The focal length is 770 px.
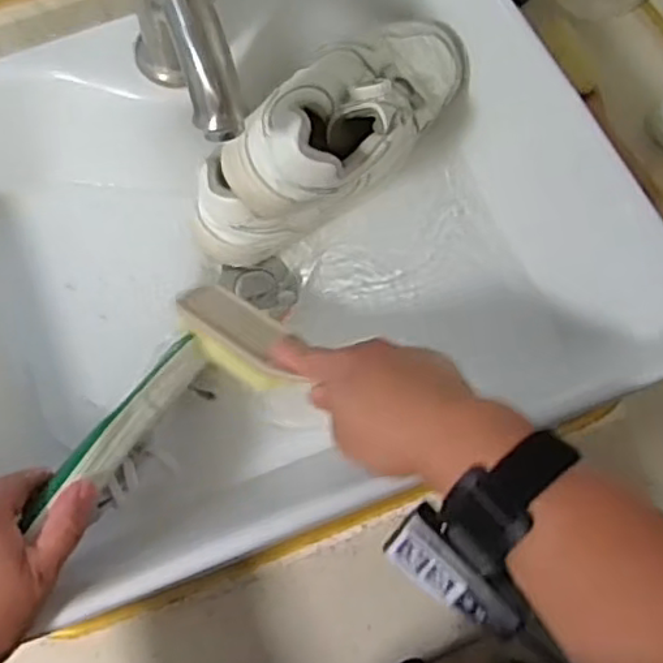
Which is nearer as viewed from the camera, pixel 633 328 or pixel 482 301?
pixel 633 328

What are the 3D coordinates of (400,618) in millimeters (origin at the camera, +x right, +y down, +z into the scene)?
(44, 187, 527)

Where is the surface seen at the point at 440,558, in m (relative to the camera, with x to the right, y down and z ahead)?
(0.051, 0.106, 0.378)

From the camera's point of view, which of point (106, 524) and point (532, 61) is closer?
point (106, 524)

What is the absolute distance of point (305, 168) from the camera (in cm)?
45.8

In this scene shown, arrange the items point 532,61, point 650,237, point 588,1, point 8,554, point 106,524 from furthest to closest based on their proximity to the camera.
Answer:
point 588,1, point 532,61, point 650,237, point 106,524, point 8,554

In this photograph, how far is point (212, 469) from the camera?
1.626 feet

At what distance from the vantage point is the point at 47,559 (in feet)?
1.25

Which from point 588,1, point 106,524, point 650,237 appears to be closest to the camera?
point 106,524

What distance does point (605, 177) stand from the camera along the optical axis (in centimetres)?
51.9

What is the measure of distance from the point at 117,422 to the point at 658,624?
28.4 centimetres

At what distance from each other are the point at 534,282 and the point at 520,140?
0.339 feet

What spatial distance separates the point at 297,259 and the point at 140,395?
0.18 meters

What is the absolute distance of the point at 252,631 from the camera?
51.3 centimetres

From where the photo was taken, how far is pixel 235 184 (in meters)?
0.49

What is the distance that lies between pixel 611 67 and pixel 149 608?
0.60 meters

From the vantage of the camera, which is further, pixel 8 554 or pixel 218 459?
pixel 218 459

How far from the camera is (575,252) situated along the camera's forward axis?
0.54 m

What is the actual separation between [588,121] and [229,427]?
0.32 metres

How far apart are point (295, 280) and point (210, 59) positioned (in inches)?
8.98

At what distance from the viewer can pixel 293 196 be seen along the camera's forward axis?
486mm

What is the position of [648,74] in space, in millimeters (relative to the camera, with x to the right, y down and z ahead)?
(288, -234, 714)

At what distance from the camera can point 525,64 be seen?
551 mm
